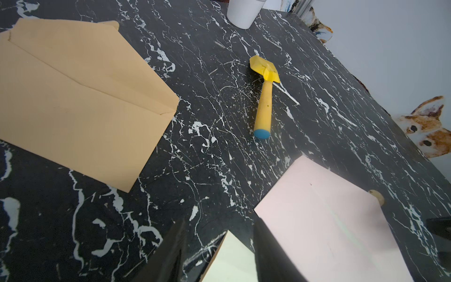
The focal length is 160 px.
You're trying to reach the cream envelope at [88, 106]. Move left or right?
I'm going with left.

How far are you from the yellow toy hammer? Measure from the fingertips. [millimetres]
Something like 274 mm.

Along the approach direction, how far is the cream envelope at [88, 106] past the fingertips, in millimetres?
114 mm or so.

